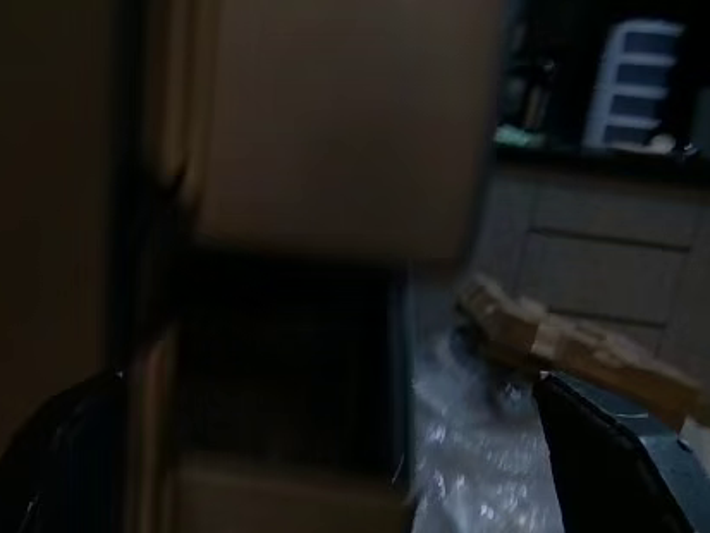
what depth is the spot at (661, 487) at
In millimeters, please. Approximately 77 mm
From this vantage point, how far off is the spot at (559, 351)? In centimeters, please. Approximately 108.4 cm
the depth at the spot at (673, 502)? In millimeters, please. Approximately 75 mm
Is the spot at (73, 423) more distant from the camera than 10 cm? No
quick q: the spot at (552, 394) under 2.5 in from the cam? No
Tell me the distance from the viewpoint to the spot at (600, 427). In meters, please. Approximately 0.089 m
